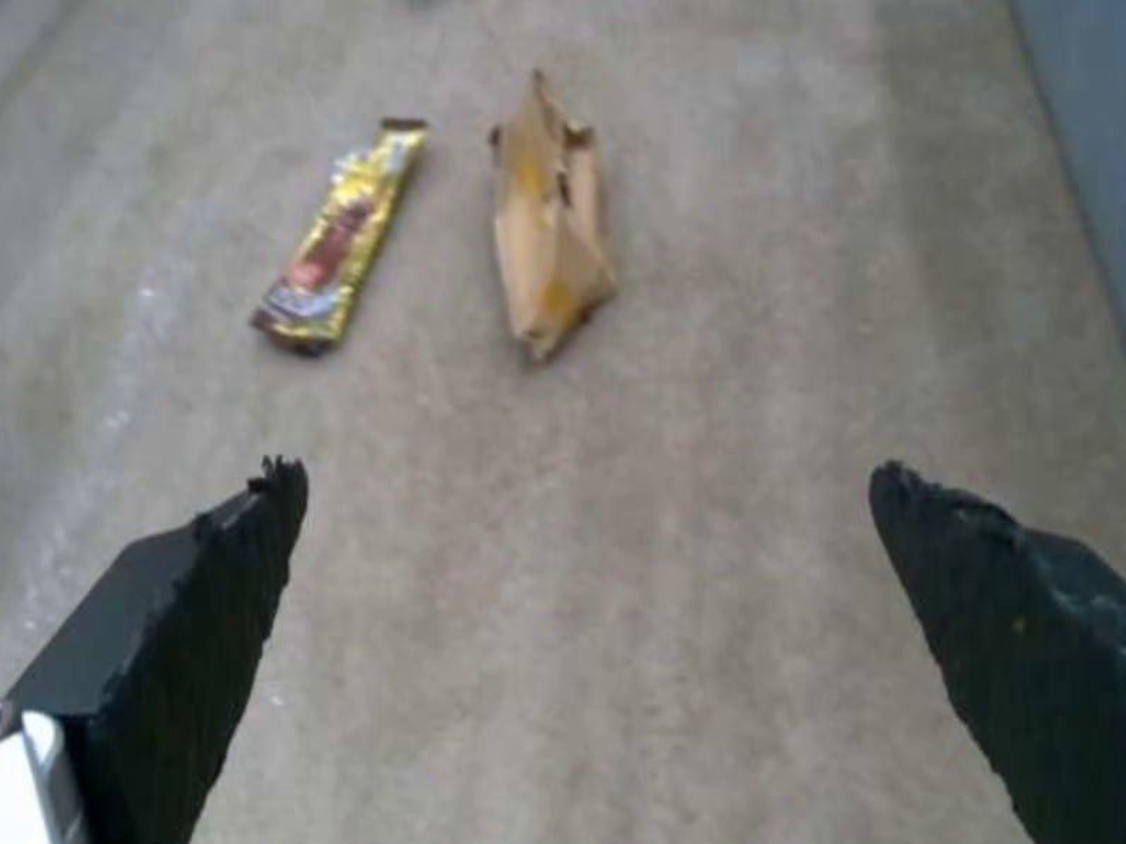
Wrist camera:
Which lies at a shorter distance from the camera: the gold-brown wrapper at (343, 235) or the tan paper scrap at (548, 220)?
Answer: The tan paper scrap
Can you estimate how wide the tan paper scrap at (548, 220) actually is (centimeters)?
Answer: 9.1cm
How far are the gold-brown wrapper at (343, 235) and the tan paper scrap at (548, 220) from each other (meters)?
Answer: 0.206m
